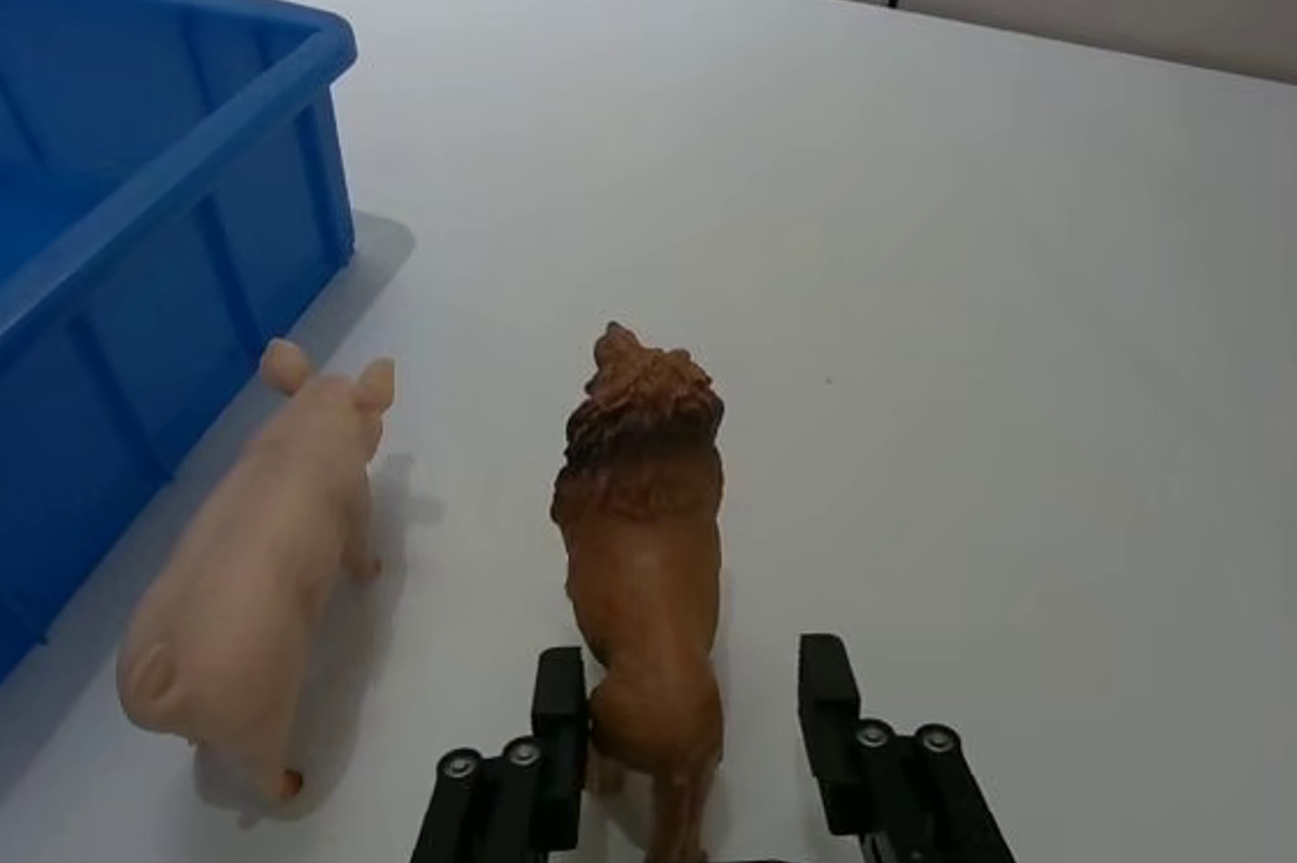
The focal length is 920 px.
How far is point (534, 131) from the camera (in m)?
0.354
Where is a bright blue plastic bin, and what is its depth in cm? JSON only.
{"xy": [138, 254], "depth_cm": 18.9}
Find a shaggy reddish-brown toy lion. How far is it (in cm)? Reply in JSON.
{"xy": [639, 509], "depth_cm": 16.8}
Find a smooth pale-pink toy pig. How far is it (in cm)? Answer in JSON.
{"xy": [256, 583], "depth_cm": 15.5}
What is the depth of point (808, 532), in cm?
23.2
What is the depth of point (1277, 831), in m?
0.187
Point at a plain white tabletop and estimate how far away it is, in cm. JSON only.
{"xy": [1040, 346], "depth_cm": 28.9}
